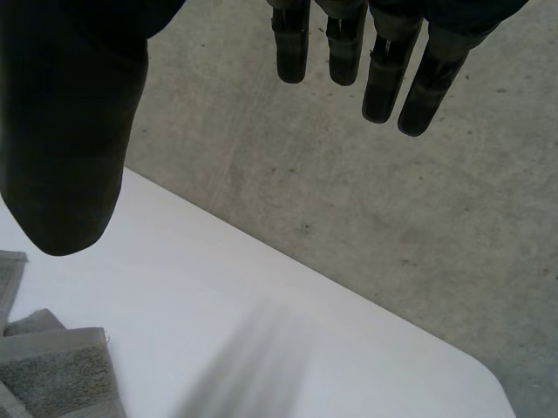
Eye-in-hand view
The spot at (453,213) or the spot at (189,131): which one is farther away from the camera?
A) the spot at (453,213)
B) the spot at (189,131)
B
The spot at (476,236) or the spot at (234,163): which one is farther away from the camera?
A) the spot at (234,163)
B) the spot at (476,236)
A
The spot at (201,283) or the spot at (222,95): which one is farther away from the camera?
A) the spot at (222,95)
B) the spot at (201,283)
A
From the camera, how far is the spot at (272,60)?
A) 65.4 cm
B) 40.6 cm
A
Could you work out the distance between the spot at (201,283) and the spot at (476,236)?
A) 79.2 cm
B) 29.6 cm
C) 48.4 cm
C
